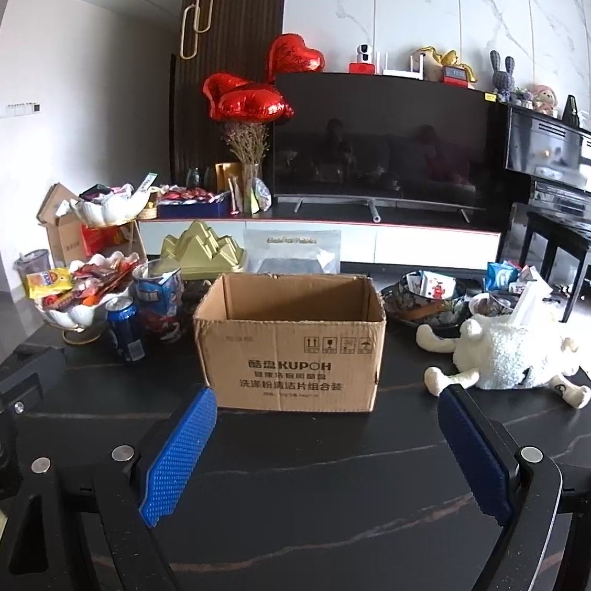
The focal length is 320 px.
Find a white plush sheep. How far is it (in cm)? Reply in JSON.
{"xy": [511, 354], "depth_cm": 44.1}
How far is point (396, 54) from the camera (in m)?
1.43
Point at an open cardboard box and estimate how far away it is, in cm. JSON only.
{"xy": [290, 349], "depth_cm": 38.1}
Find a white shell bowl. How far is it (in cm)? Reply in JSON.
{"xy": [70, 315], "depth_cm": 44.5}
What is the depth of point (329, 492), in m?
0.32
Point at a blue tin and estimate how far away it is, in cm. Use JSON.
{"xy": [127, 331], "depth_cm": 46.9}
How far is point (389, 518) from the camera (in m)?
0.29
